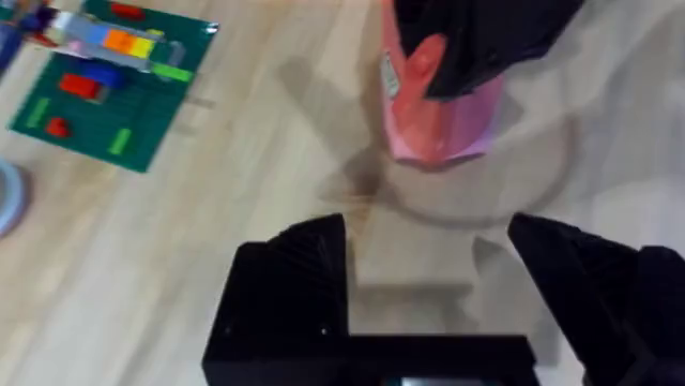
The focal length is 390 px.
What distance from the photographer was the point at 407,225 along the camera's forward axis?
30.2cm

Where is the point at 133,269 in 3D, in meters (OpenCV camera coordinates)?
(-0.169, 0.059, 0.320)

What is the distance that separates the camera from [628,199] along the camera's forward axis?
0.942 ft

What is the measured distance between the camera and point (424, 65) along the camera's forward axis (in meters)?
0.208

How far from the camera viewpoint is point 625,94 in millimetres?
308

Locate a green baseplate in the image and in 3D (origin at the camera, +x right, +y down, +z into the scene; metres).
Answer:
[107, 87], at (-0.216, -0.102, 0.364)

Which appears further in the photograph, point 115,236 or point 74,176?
point 74,176

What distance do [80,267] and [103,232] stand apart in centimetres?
3.3

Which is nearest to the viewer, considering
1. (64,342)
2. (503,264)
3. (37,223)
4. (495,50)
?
(495,50)

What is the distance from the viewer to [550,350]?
0.877 feet

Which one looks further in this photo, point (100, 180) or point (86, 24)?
point (100, 180)

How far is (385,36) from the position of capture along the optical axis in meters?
0.288

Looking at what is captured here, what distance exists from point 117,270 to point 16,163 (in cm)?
15.7

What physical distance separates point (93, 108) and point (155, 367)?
0.241 metres

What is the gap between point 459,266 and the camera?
28.9 centimetres

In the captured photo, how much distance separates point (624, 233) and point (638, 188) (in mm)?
37

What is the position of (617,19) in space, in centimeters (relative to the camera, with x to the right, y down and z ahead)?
(23.2, -14.8, 32.5)

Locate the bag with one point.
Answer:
[439,113]

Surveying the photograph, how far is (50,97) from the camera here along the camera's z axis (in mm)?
377
